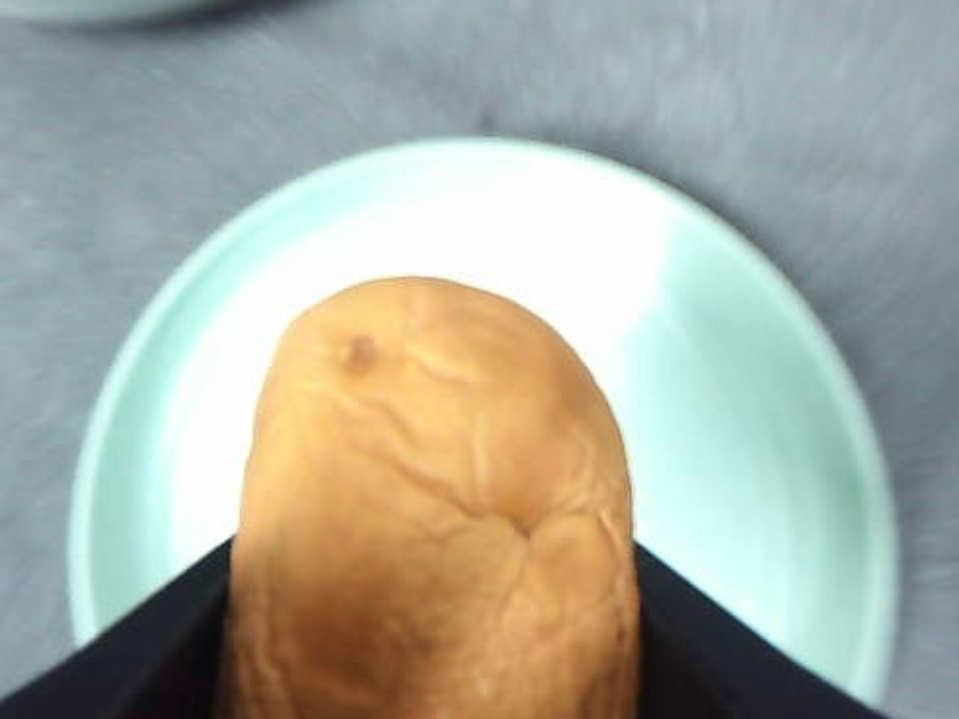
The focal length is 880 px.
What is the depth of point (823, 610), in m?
0.214
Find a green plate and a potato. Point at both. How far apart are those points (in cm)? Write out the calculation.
Green plate: at (759, 472), depth ~ 22.5 cm
Potato: at (433, 632), depth ~ 8.7 cm
Gap across the image ~ 8.5 cm
Depth gap = 22.5 - 8.7 = 13.8 cm
Straight-line distance = sqrt(gap across the image**2 + depth gap**2) = sqrt(8.5**2 + 13.8**2) = 16.2 cm
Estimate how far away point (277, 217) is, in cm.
23.8
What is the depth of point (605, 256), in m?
0.235
